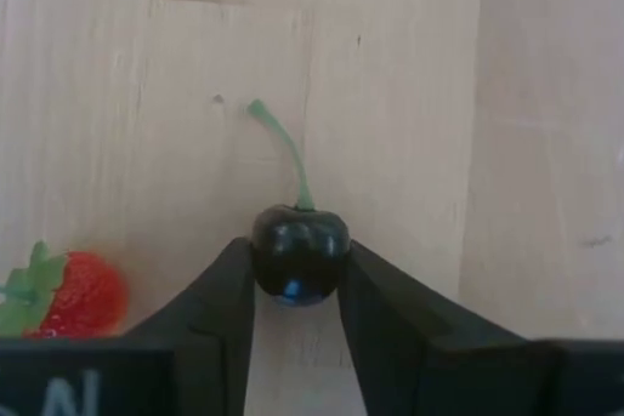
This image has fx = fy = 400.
Which direction, right or left in the image, do you nudge the dark cherry located at 298,252 to move it farther from the strawberry located at 73,296?
Right.
If you sort the strawberry located at 73,296 and the dark cherry located at 298,252 by negative x ascending, which is at index 0, the strawberry located at 73,296 or the dark cherry located at 298,252?
The dark cherry.
